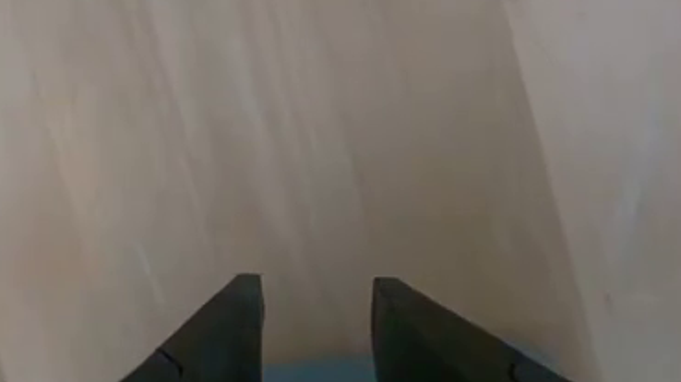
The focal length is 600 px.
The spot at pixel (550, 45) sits 15.2 centimeters from the camera.
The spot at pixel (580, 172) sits 15.4 centimeters from the camera.
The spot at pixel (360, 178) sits 16.5 centimeters from the camera.
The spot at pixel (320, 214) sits 16.8 centimeters from the camera.
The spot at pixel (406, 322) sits 8.7 centimeters from the camera.
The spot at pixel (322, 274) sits 17.0 centimeters from the camera.
